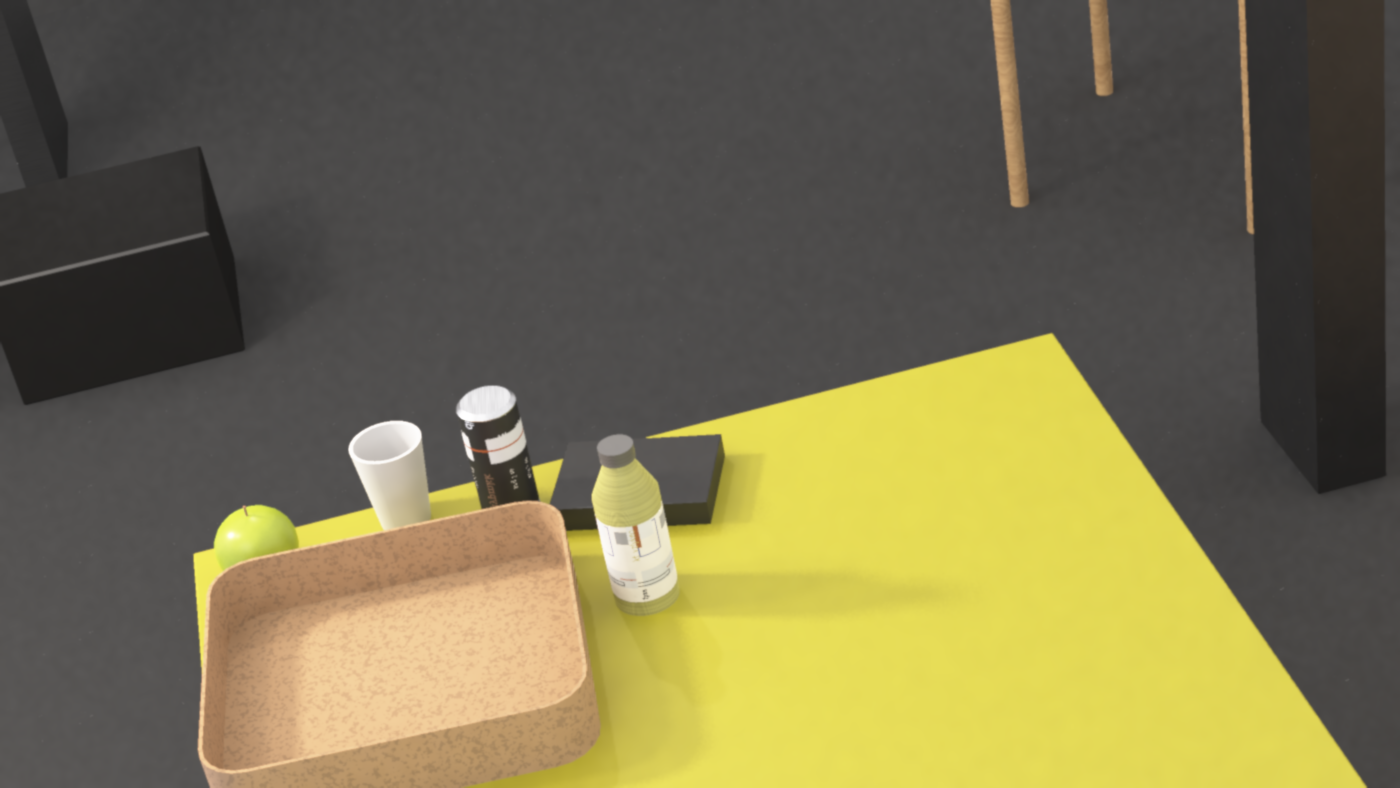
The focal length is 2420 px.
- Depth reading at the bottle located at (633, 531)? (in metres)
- 2.0 m
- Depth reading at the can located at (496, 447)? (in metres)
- 2.1 m
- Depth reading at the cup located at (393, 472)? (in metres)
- 2.2 m
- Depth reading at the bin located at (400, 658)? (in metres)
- 2.1 m
